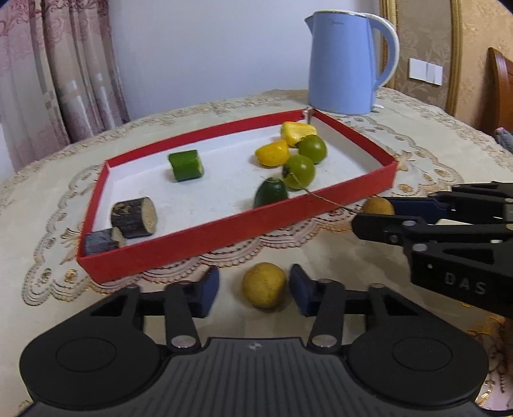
Q: Find the counter. Give the pixel, then the depth in mm. Format: JSON
A: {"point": [416, 134], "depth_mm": 363}
Q: From this vantage point, how far off is the red tray at (197, 250) in mm? Format: JSON
A: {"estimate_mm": 183}
Q: Give me the width of the yellow fruit at (263, 285), please. In mm, please. Format: JSON
A: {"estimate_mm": 28}
